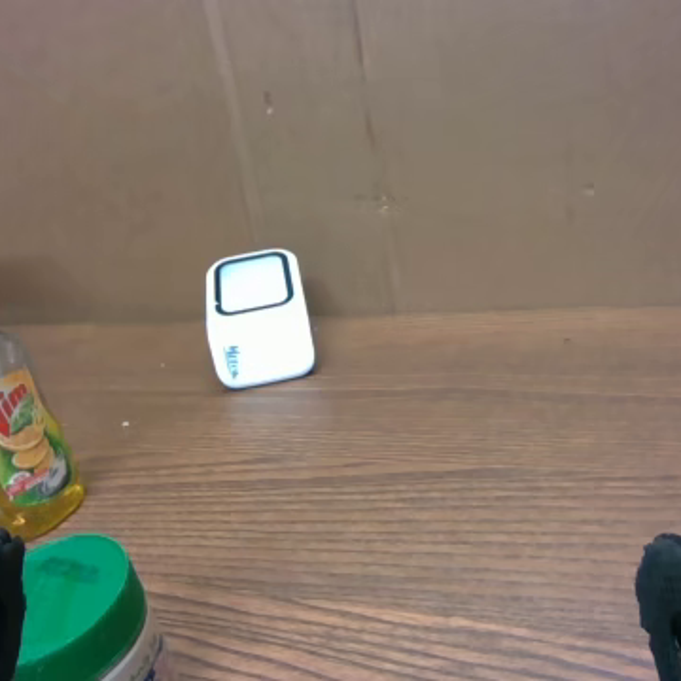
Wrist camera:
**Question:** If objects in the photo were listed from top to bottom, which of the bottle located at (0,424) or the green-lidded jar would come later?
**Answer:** the green-lidded jar

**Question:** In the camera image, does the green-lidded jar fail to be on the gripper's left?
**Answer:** no

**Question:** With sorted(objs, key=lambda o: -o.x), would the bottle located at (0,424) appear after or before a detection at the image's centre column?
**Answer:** after

